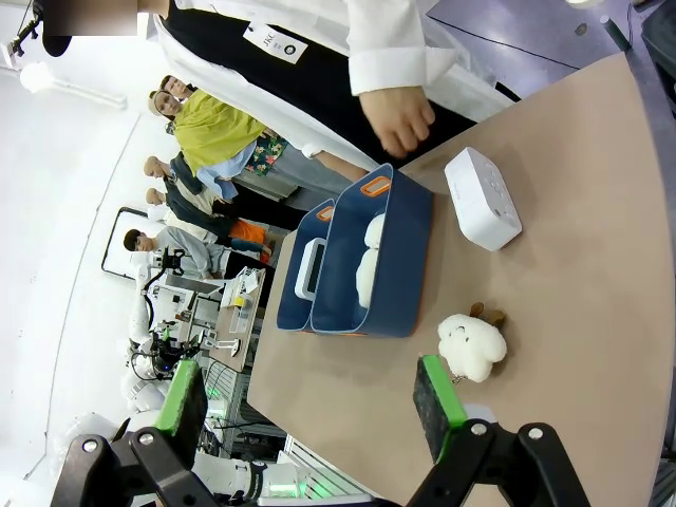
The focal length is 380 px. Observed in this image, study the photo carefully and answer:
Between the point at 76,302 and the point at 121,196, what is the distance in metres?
1.544

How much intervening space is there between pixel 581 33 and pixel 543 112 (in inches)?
62.41

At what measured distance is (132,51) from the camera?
362.3 cm

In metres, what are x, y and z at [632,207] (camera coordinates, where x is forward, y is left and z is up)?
(0.309, -0.302, 0.055)

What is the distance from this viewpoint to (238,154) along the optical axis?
2175mm

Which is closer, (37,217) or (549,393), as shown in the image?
(549,393)

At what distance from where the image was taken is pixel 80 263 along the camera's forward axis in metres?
4.148

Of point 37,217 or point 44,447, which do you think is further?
point 37,217

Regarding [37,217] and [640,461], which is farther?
[37,217]

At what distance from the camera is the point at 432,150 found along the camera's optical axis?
0.685m

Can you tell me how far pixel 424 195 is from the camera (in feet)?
2.022

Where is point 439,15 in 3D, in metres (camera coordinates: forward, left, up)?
(2.770, -0.882, 2.145)

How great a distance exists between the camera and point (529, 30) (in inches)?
67.74

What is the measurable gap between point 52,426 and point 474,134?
5344 millimetres

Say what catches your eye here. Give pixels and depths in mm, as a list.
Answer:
- basket (293, 299): 888 mm
- loose clock (483, 196): 425 mm

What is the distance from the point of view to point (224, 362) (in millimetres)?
2279

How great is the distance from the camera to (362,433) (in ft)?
1.979

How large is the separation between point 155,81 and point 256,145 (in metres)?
3.206
